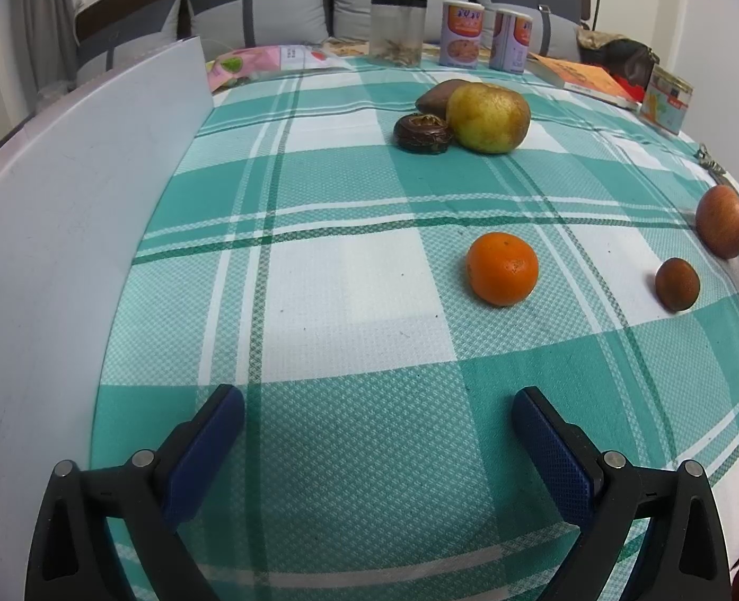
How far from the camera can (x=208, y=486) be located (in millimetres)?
75

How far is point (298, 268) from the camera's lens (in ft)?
0.50

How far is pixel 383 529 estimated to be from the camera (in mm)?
86

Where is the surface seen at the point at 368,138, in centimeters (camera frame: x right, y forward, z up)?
(-0.1, 23.4, 12.6)

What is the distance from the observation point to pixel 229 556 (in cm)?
7.7

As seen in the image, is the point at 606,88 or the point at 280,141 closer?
the point at 280,141

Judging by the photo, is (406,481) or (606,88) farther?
(606,88)

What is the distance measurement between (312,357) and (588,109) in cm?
51.0

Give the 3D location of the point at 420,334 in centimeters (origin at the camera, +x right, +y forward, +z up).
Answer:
(2.0, 13.0, -1.4)

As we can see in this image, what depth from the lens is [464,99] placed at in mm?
196

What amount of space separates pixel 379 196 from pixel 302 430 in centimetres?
13.5

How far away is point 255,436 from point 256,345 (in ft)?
0.12

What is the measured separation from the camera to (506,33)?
0.37 m

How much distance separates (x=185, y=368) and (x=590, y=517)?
149 millimetres

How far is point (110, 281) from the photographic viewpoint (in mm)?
134

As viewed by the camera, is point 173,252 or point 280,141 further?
point 280,141

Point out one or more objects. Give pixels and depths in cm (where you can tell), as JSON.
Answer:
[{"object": "red apple", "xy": [724, 228]}, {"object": "dark brown fruit", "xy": [423, 132], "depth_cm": 20.8}, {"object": "white board", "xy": [63, 221]}, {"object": "small brown fruit", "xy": [676, 284]}, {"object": "book", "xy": [582, 78], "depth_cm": 40.4}, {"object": "clear jar", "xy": [398, 31]}]

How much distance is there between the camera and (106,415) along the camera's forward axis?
4.13 inches
